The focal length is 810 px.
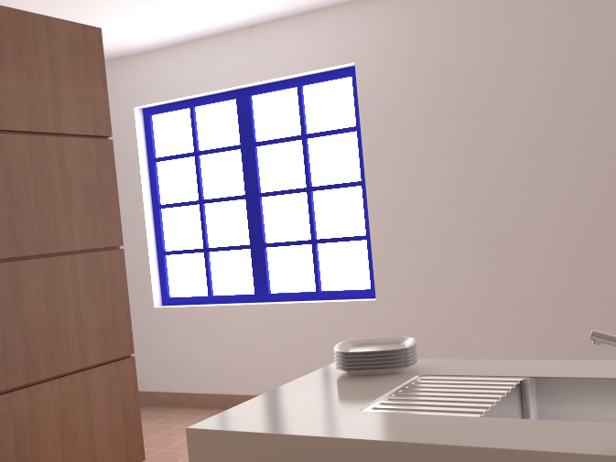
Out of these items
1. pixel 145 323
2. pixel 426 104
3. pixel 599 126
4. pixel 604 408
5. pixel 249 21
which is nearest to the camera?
pixel 604 408

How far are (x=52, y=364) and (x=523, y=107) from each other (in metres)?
2.95

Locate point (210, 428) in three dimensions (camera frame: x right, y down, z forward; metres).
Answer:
(-0.22, 0.44, 1.77)

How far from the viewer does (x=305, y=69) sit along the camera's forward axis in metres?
5.07

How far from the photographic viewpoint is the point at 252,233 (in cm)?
543

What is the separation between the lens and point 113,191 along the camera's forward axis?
2.92 metres

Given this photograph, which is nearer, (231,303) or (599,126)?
(599,126)

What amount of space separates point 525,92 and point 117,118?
286 centimetres

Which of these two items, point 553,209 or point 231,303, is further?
point 231,303

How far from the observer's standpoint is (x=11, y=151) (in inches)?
98.7

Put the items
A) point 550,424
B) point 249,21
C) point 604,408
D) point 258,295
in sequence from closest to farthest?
point 550,424
point 604,408
point 249,21
point 258,295

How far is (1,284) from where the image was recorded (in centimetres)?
243

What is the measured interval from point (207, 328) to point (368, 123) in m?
1.79

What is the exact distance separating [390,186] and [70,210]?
250cm

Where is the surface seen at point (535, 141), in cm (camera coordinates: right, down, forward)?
(121, -48, 445)

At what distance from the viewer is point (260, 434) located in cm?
170

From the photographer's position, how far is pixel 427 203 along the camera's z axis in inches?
187

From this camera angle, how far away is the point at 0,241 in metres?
2.44

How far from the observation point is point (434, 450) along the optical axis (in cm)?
152

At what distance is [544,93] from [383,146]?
94cm

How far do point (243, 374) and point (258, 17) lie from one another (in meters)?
2.31

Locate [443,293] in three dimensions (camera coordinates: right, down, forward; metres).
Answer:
(0.78, 0.36, 4.74)

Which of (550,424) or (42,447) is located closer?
(550,424)
